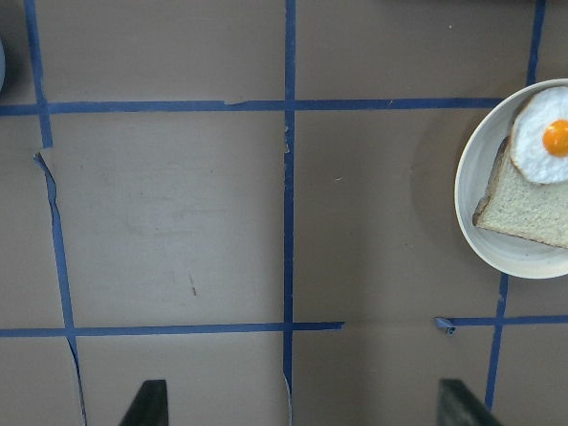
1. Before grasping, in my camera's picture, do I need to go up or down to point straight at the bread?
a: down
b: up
b: up
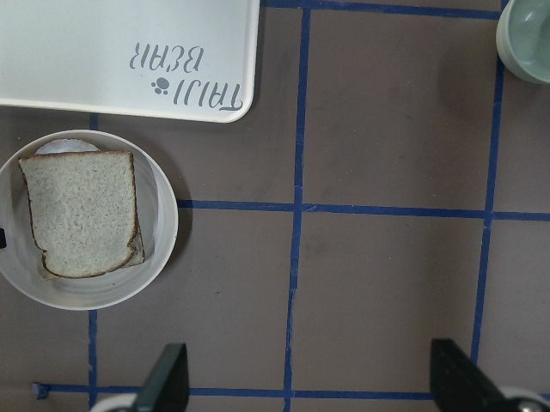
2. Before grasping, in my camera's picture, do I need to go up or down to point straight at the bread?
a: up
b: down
a: up
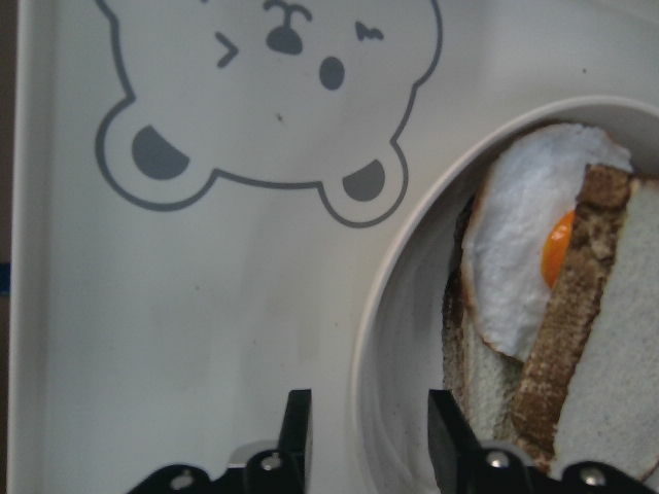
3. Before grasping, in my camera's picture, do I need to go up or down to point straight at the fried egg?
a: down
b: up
b: up
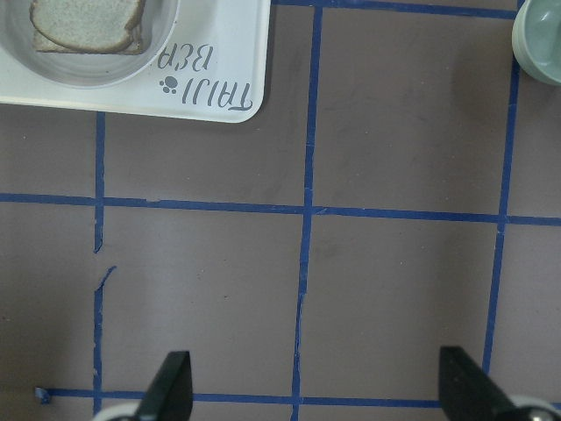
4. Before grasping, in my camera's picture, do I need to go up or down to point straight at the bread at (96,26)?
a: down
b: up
b: up
